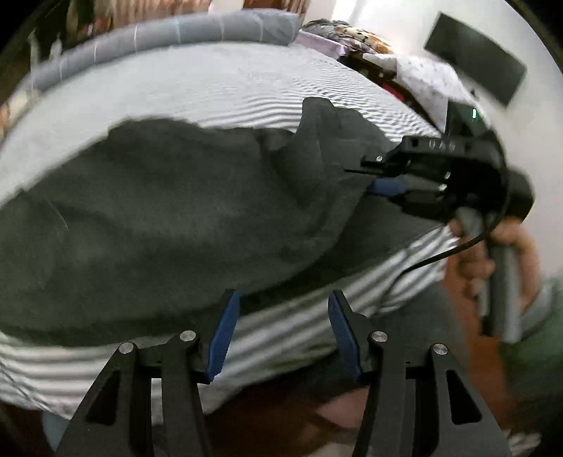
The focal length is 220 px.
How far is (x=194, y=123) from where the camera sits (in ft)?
0.845

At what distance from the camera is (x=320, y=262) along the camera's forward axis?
0.649ft

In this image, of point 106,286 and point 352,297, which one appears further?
point 352,297

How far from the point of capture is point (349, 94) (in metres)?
0.479

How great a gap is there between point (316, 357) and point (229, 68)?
0.622 m

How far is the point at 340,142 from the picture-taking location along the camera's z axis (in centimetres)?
29.8

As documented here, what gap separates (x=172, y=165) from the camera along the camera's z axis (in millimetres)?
206

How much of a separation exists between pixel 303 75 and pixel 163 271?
0.603 meters

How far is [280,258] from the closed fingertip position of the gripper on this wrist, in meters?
0.058

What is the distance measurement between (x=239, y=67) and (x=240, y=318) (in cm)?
58.0

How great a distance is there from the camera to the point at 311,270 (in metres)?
0.192

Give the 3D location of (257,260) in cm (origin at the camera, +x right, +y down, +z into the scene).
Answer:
(-2.1, 2.0, 18.0)

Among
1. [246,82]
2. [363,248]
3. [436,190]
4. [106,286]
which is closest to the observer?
[106,286]

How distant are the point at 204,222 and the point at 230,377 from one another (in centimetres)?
13.5

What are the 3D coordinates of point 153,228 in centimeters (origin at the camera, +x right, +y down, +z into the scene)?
(-11.4, -0.8, 16.6)

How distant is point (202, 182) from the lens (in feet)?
0.668

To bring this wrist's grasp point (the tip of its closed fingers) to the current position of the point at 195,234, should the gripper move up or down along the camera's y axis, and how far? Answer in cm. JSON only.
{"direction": "up", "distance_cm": 3.7}

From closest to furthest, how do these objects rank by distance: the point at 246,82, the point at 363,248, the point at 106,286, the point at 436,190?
the point at 106,286, the point at 436,190, the point at 363,248, the point at 246,82

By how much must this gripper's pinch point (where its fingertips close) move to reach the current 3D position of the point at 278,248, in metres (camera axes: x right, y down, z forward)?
(-0.003, -0.025, 0.059)

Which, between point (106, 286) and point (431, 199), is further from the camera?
point (431, 199)

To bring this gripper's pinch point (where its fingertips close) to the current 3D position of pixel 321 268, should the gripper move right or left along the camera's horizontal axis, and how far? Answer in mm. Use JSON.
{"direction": "right", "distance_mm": 37}

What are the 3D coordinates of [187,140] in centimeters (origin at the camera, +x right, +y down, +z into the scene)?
(-11.7, -11.9, 22.9)

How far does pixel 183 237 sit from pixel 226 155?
11.3 cm

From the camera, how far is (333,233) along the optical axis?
0.690ft

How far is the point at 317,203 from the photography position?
0.215 metres

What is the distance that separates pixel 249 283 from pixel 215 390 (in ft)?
0.316

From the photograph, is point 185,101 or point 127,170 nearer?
point 127,170
